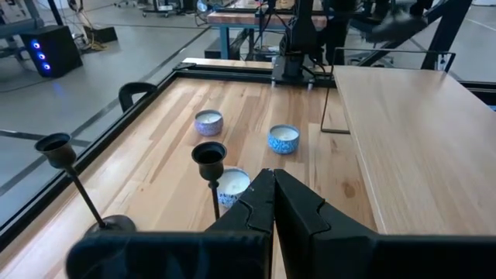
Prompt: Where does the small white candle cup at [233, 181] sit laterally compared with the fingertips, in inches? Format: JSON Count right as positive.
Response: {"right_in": -1.4}

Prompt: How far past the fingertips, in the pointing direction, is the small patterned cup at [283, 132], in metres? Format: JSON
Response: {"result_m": 0.395}

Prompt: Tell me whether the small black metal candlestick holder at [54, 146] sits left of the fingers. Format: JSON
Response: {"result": true}

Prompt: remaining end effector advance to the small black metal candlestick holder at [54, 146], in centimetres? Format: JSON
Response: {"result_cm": 14.0}

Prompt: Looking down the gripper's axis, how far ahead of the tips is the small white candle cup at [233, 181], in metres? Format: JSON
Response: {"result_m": 0.261}

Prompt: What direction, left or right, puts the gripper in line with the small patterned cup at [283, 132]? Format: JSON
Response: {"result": "right"}

